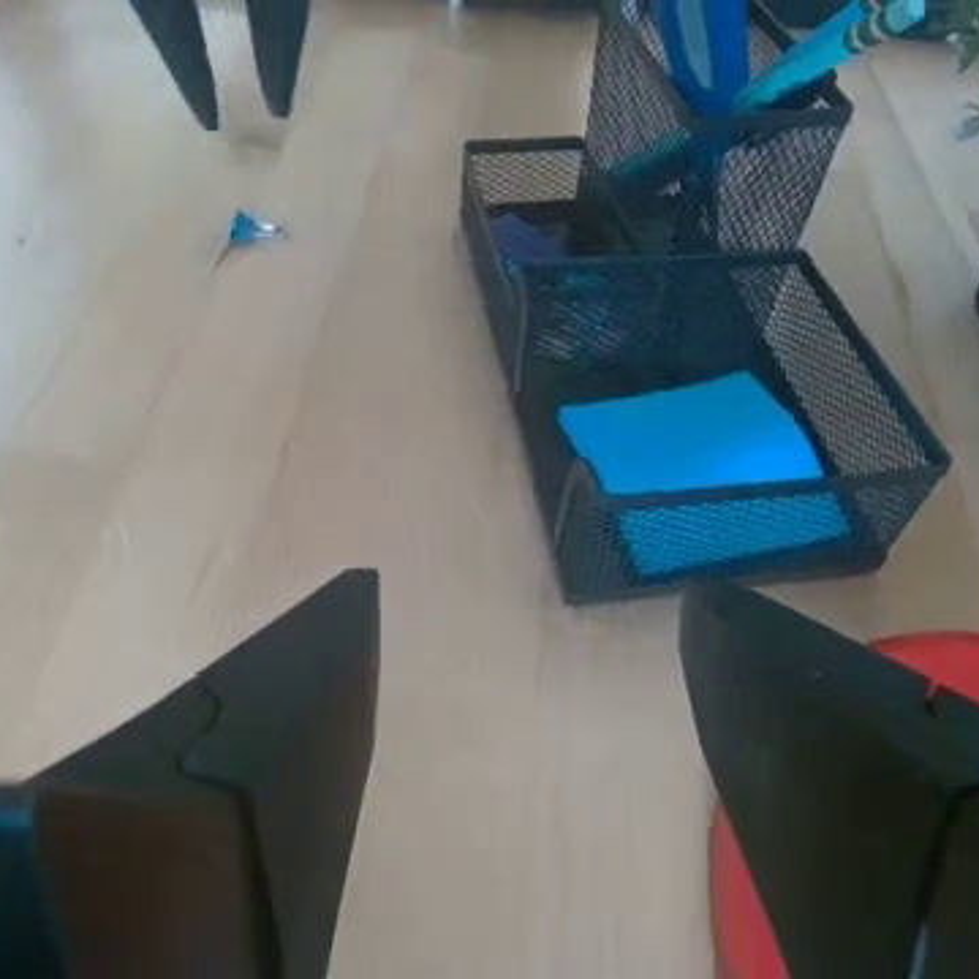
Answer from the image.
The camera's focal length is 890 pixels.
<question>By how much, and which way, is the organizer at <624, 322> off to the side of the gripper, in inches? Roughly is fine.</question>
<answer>For the organizer at <624, 322>: 2 in to the right.</answer>
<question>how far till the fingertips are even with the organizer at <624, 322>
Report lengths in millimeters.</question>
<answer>That'd be 239 mm.</answer>
